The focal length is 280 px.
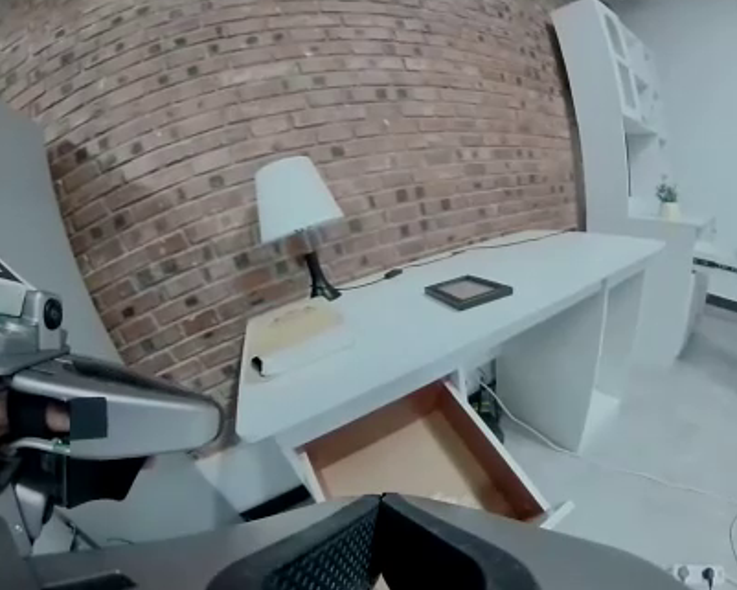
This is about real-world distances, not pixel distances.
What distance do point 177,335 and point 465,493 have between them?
0.87m

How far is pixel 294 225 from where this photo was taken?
0.64 metres

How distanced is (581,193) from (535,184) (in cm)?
47.0

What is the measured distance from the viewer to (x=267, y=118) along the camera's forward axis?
2.537 feet

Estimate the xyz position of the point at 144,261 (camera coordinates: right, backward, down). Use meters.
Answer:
(-0.633, -0.699, -0.120)

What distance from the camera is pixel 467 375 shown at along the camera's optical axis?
1.09m

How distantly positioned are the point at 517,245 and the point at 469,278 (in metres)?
0.45

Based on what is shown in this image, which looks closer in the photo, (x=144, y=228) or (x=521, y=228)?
(x=144, y=228)

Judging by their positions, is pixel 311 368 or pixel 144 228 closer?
pixel 311 368

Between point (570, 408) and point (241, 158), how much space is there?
1320mm

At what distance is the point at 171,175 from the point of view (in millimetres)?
699

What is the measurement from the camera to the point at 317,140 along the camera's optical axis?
0.84m

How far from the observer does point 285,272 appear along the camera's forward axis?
864 mm

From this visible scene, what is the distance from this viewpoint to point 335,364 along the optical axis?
398 mm

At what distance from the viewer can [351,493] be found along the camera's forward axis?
0.41m

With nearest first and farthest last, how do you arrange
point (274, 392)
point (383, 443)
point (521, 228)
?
point (274, 392) → point (383, 443) → point (521, 228)

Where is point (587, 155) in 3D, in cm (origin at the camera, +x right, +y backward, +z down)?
(113.0, -122.4, -80.9)

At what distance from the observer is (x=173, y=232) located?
2.375 feet

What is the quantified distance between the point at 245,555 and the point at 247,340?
24.79 inches

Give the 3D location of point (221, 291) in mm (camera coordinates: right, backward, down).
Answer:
(-436, -797, -23)

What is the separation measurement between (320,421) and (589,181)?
68.95 inches

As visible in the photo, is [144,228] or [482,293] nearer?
[482,293]

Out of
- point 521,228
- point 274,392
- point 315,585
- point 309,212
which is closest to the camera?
point 315,585
